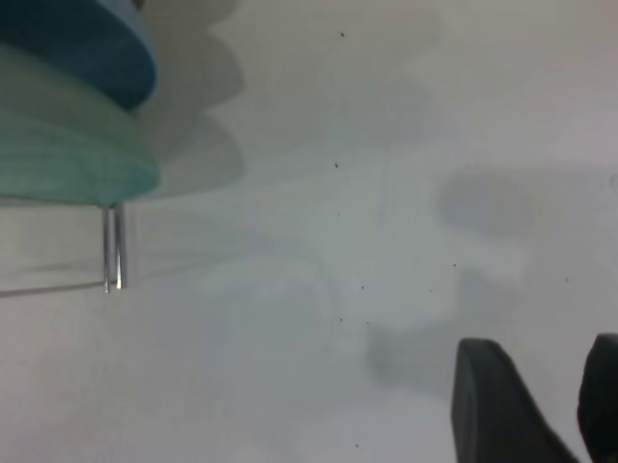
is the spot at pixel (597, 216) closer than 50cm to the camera Yes.
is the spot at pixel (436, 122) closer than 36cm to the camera Yes.
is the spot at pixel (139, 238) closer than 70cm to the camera Yes.
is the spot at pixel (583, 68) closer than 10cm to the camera No.
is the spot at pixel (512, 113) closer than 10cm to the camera No.
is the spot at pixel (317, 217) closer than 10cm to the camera No.
